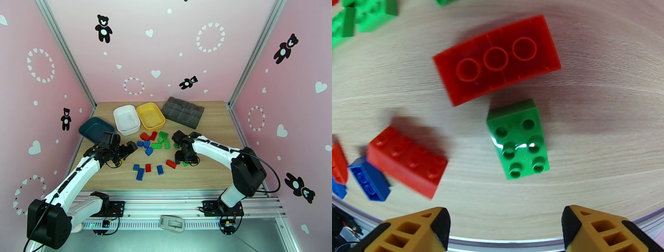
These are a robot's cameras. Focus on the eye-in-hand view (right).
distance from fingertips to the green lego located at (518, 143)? 4.4 cm.
